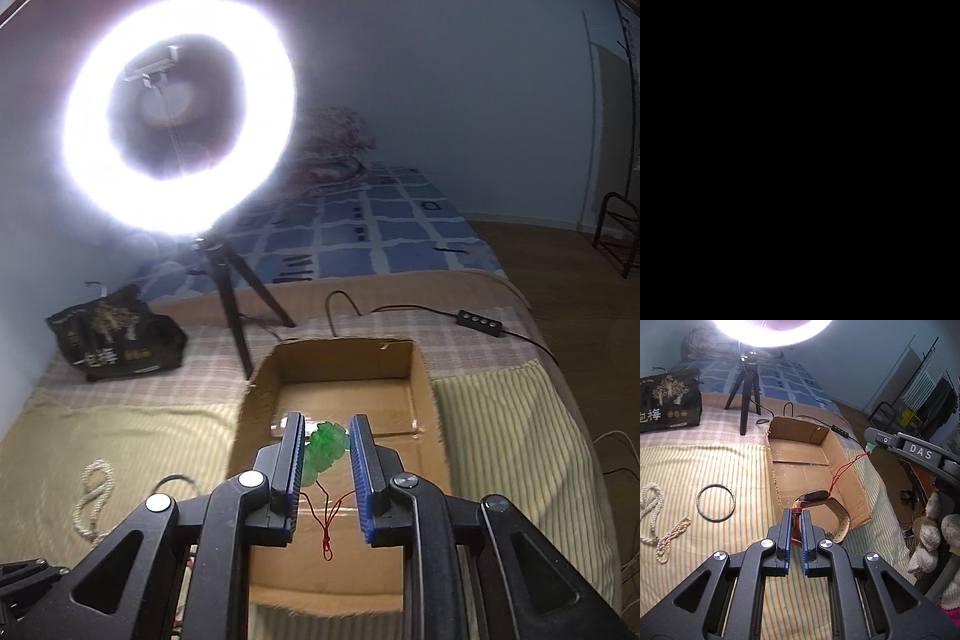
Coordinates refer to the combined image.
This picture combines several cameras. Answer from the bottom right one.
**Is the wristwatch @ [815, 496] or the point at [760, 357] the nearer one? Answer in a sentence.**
The nearer to the camera, of the wristwatch @ [815, 496] and the point at [760, 357], is the wristwatch @ [815, 496].

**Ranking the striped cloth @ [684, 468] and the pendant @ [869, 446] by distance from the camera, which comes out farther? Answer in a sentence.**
Of the pair the striped cloth @ [684, 468] and the pendant @ [869, 446], the one farther out is the striped cloth.

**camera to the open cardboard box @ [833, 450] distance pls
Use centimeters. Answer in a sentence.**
In this image, the depth of the open cardboard box @ [833, 450] is roughly 37.3 cm.

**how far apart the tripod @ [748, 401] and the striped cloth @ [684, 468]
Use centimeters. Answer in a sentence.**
From the tripod @ [748, 401] to the striped cloth @ [684, 468] it is 20.8 cm.

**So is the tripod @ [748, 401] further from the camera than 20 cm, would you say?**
Yes

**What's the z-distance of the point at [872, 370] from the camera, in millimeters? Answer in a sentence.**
The estimated depth of the point at [872, 370] from the camera is 1375 mm.

